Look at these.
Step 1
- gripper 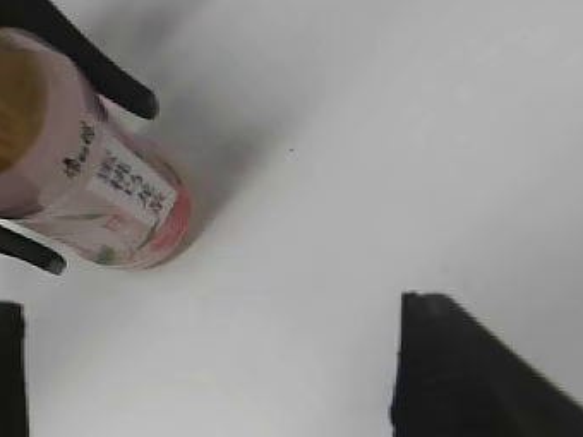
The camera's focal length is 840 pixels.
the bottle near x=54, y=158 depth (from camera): 262 mm
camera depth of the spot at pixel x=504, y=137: 411 mm
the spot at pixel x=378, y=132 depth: 420 mm
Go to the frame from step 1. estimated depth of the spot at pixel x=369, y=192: 413 mm
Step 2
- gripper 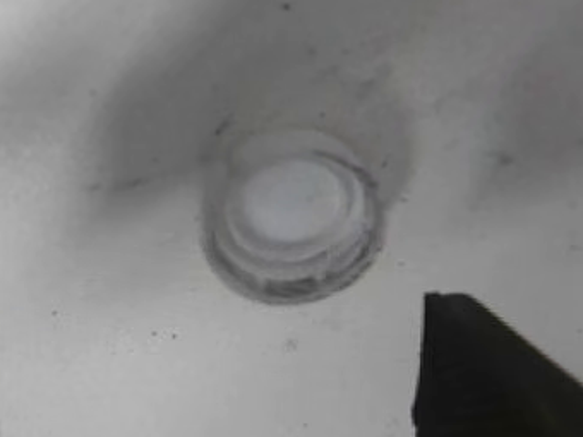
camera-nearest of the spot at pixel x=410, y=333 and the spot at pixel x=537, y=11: the spot at pixel x=537, y=11
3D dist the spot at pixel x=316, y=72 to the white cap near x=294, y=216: 25 mm
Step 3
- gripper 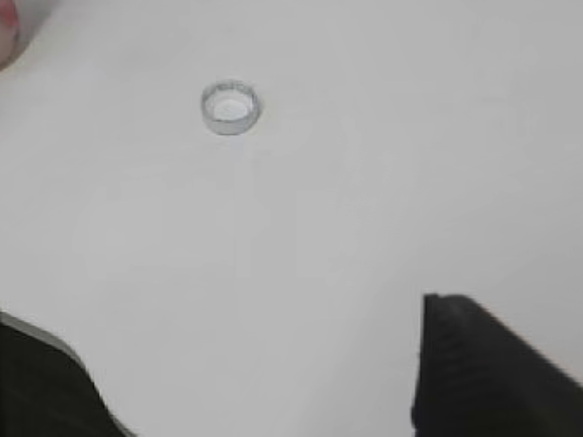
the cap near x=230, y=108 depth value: 439 mm
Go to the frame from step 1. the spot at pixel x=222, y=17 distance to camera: 449 mm
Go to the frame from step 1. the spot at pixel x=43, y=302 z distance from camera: 422 mm
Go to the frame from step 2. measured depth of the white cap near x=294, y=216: 145 mm
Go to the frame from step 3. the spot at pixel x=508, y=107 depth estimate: 441 mm
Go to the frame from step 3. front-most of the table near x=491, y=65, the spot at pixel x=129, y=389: the spot at pixel x=129, y=389
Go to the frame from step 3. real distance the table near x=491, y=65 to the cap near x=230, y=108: 141 mm
